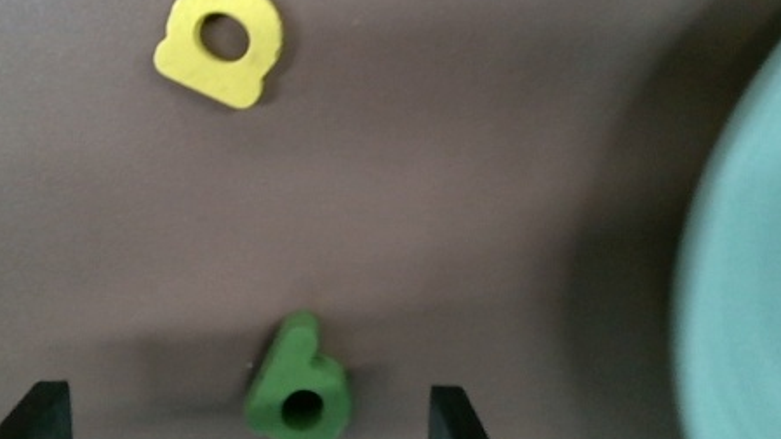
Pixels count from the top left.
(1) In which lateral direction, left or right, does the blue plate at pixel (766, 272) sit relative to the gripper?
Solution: right
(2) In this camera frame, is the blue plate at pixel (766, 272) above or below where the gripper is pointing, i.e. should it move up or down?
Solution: up
